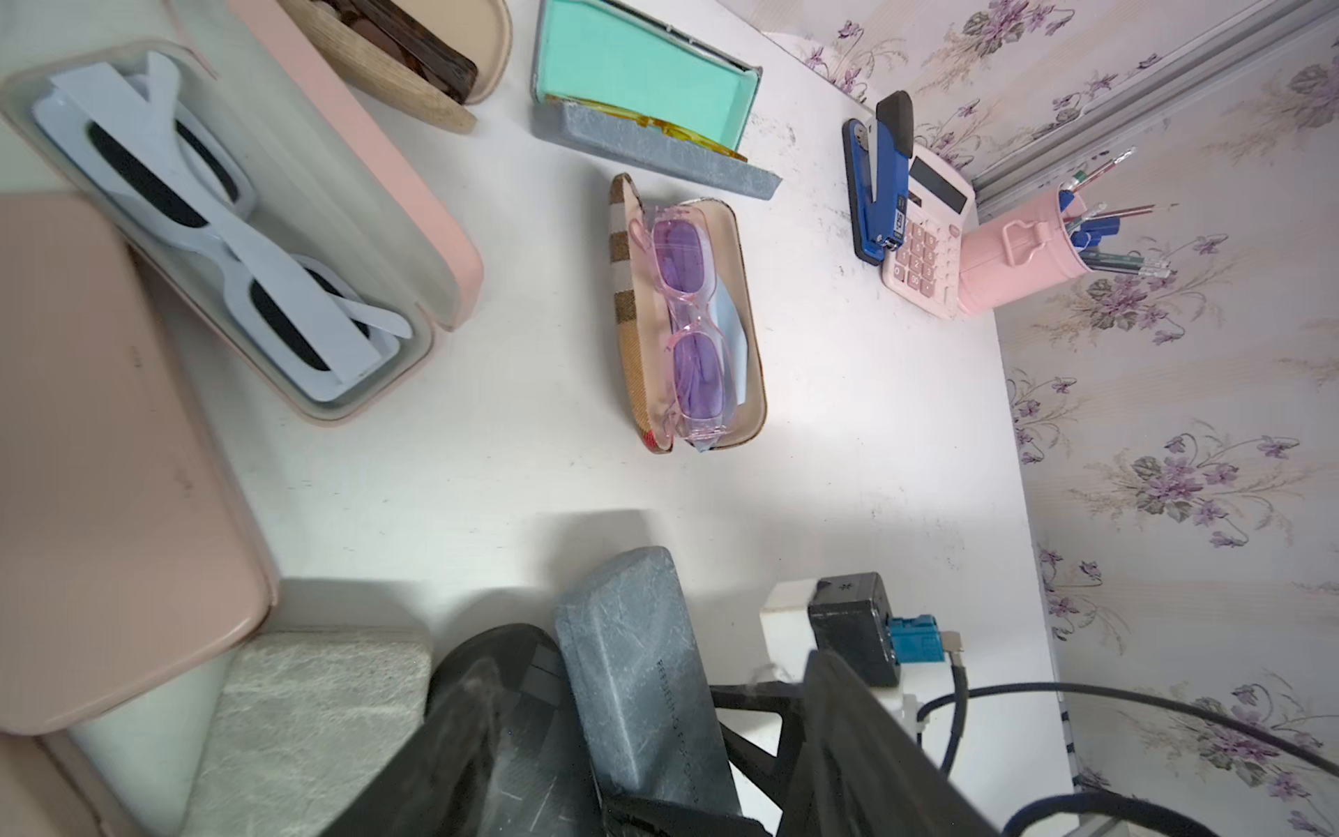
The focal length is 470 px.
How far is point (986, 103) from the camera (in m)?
0.58
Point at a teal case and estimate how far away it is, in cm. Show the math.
Position in the image: (611, 56)
Edges: (537, 41), (755, 95)
Apparent span = sqrt((755 - 537)**2 + (95 - 41)**2) = 225 px
True span ~ 15.6 cm
Distance from the camera = focal length * true span / apparent span = 470 * 15.6 / 225 = 32.6 cm
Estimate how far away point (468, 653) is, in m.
0.21
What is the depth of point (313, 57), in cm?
17.3
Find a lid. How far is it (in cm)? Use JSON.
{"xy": [137, 588], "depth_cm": 16.2}
